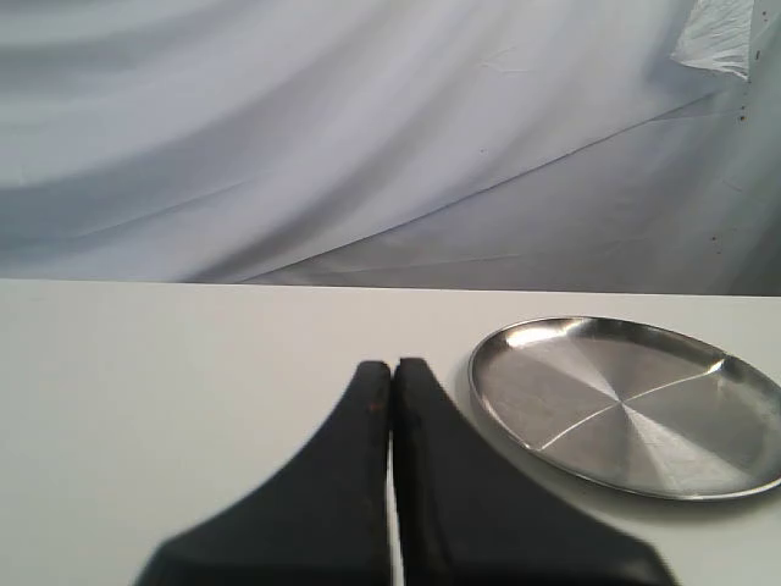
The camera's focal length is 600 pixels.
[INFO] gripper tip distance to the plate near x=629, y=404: 0.402 m
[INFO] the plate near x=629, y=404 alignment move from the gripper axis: right by 0.185 m, then down by 0.193 m
